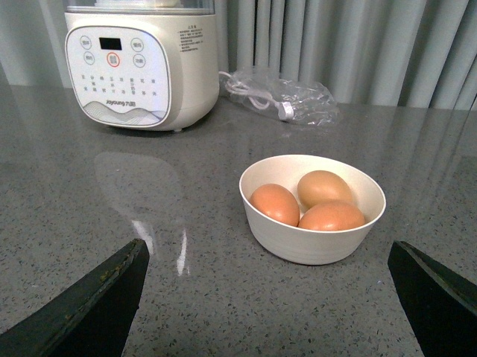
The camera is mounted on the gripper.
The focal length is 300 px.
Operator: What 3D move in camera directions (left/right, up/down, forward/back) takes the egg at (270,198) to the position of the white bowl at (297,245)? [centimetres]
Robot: 1.6 to the right, then 3.2 down, then 2.9 back
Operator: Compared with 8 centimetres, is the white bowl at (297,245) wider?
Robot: yep
